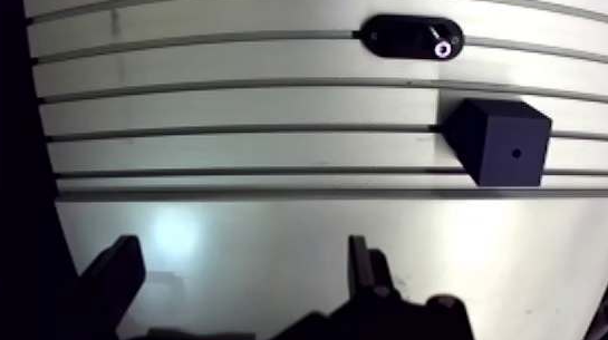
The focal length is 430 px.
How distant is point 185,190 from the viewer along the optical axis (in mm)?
491

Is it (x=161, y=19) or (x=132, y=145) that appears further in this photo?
(x=132, y=145)

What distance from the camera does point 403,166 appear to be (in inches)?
18.77

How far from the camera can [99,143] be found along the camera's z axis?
0.469 meters

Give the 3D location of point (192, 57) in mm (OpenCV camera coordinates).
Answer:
(-117, -119, 429)

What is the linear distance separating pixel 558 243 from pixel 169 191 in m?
0.510

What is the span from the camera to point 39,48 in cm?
42.2

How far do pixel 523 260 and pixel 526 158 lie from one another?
0.194m

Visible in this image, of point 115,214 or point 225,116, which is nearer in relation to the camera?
point 225,116

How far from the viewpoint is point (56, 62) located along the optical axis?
0.430 meters

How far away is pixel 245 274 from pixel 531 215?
1.219 ft

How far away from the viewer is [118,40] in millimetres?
420

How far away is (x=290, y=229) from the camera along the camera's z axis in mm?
496

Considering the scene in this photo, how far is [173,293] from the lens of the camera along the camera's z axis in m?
0.540

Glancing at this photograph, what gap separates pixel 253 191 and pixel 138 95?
0.172 metres

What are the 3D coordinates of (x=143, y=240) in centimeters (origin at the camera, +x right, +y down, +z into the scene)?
(-20.2, 8.6, 50.5)

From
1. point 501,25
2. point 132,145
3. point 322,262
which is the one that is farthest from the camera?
point 322,262

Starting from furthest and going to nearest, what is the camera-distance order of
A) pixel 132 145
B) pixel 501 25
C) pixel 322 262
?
pixel 322 262 > pixel 132 145 > pixel 501 25

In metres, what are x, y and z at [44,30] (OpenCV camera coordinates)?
(-0.303, -0.167, 0.413)

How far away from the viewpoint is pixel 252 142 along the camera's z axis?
1.528 feet

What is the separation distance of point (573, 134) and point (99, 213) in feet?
1.969

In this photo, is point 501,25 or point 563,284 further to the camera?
point 563,284

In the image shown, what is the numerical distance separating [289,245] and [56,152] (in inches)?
12.55
